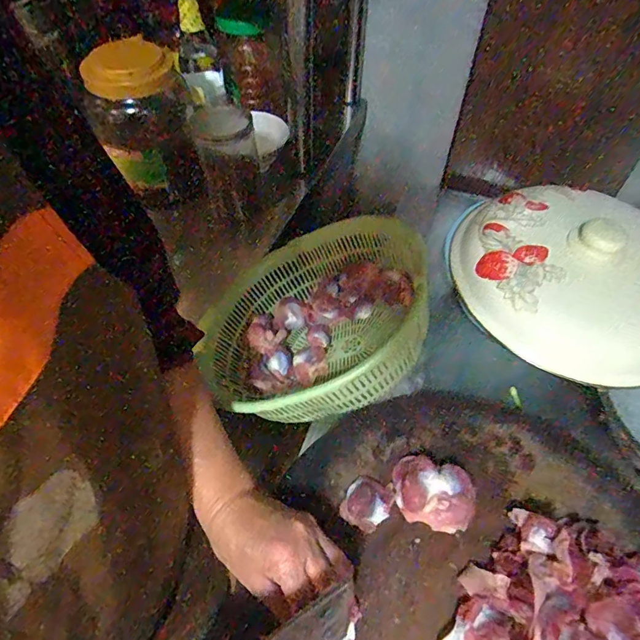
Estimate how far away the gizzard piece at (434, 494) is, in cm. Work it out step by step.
Edges: (394, 494), (476, 494)
Real size ≈ 7.4 cm
Size in pixels = 476 - 394 = 82 px
Focal length ≈ 450 px
Distance = focal length * real size / size in pixels = 450 * 7.4 / 82 = 40.6 cm
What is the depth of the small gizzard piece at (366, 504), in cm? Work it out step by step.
Edges: (378, 481), (355, 527)
Real size ≈ 4.6 cm
Size in pixels = sqrt((378 - 355)^2 + (527 - 481)^2) = 51 px
Distance = focal length * real size / size in pixels = 450 * 4.6 / 51 = 40.6 cm
